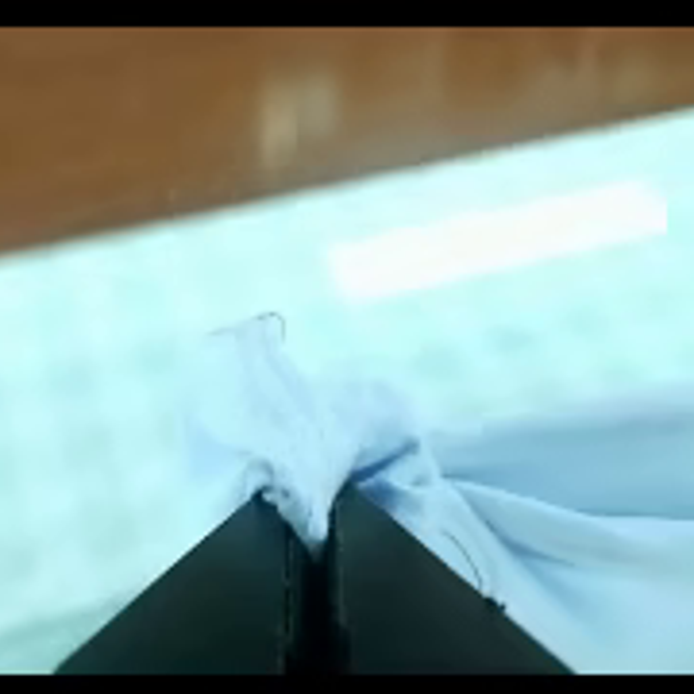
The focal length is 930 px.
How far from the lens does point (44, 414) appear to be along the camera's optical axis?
75.5 cm

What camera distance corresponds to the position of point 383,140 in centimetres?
97.9

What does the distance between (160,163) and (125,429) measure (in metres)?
0.313

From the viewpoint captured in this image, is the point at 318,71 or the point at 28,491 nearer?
the point at 28,491

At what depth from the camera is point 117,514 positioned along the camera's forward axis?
0.711 m

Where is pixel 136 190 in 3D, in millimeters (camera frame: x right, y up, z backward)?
(-204, 151, -897)

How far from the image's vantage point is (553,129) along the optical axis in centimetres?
99.3

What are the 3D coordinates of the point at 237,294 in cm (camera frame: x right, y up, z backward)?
(-9.9, 4.7, -83.8)

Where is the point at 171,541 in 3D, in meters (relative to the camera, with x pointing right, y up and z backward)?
(-0.134, -0.149, -0.702)

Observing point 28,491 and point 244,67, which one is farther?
point 244,67

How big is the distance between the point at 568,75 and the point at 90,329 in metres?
0.560

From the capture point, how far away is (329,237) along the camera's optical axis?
2.902ft

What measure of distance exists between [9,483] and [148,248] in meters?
0.257

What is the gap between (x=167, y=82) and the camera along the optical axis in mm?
901

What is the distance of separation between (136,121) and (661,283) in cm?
53.1

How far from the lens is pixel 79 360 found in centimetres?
78.6

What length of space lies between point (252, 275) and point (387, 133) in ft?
0.780

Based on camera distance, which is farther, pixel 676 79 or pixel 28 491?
pixel 676 79

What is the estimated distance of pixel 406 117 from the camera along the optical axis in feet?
3.178

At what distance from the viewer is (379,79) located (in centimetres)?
94.5

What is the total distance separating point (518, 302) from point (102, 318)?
0.377 metres
